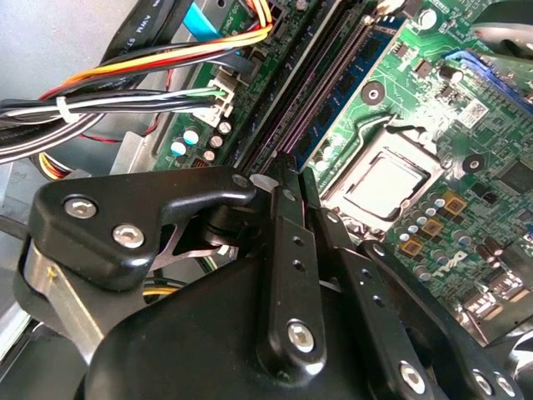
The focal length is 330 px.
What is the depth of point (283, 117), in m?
0.166
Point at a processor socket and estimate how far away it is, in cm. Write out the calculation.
Location: (395, 170)
Edge pixels: (352, 217), (419, 144)
Apparent span = sqrt((419 - 352)**2 + (217 - 144)**2) = 99 px
Real span ~ 5.5 cm
Distance from the camera = focal length * real span / apparent span = 330 * 5.5 / 99 = 18.3 cm
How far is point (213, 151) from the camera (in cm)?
17.2
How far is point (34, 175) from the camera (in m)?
0.171
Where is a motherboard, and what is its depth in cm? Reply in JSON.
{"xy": [391, 97], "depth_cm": 16.7}
